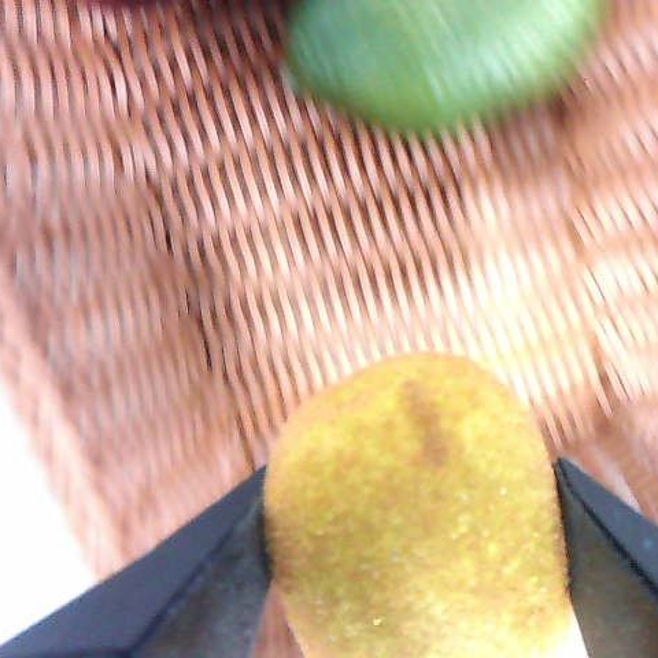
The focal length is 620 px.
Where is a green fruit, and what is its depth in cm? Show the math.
Location: (437, 54)
Edges: (287, 67), (576, 67)
Apparent size = 576 - 287 = 289 px
True size ≈ 7.8 cm
Distance from the camera = focal length * true size / apparent size = 620 * 7.8 / 289 = 16.7 cm
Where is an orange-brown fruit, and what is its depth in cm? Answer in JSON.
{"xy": [417, 516], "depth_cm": 9.0}
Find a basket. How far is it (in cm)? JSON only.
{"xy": [381, 274], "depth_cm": 21.4}
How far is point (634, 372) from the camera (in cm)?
20.7
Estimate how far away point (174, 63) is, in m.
0.196
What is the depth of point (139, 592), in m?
0.078
